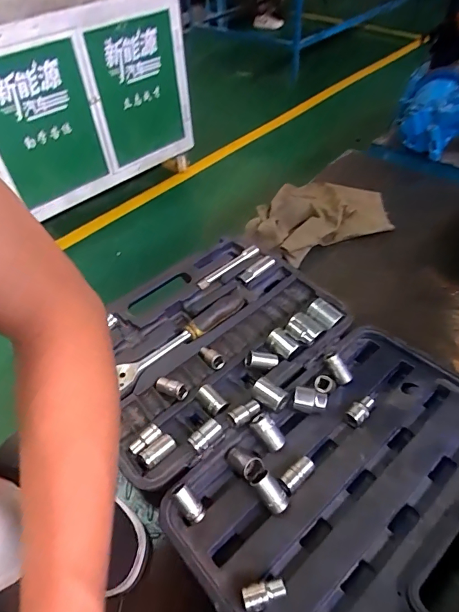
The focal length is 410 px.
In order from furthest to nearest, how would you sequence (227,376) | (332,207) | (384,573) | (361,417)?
1. (332,207)
2. (227,376)
3. (361,417)
4. (384,573)

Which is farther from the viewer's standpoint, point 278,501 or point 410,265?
point 410,265

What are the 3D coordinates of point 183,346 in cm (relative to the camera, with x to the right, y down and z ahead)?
(-6.5, 5.7, 56.8)

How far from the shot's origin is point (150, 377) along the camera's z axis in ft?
1.78

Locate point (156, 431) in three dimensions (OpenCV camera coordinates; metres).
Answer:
(-0.086, 0.148, 0.475)

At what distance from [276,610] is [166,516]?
0.443ft

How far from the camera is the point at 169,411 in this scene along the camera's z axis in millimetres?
514

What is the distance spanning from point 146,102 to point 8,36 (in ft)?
1.96

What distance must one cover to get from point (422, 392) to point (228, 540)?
29.1 cm

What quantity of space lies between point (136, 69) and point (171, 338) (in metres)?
1.65

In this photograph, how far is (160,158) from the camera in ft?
7.30

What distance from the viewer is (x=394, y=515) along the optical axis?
410mm

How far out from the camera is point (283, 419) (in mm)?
503

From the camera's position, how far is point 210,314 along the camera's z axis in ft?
1.94

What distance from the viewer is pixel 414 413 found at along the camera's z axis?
0.49m

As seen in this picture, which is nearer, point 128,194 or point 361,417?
point 361,417

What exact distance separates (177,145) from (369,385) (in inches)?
73.91

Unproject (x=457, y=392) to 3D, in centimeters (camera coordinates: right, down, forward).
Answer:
(28.1, 10.7, 49.9)

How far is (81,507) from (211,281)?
1.466 feet

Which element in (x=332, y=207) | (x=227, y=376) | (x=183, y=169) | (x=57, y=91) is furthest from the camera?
(x=183, y=169)

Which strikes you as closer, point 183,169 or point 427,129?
point 427,129

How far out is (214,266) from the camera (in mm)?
673

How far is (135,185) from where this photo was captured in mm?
2393
